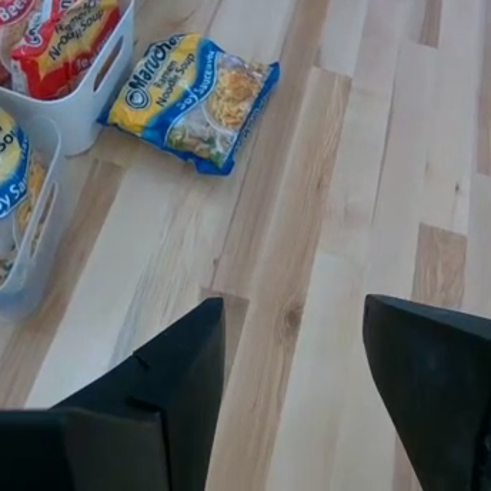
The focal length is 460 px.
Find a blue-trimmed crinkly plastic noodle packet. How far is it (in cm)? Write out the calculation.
Location: (194, 93)
Edges: (137, 65), (251, 124)
Size in the image = √((251 - 137)² + (124 - 65)²) = 128 px
True size ≈ 11.2 cm
Distance from the camera = focal length × true size / size in the image = 460 × 11.2 / 128 = 40.2 cm
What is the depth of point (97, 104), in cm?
38.0
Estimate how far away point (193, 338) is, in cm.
8.3
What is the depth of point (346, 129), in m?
0.456
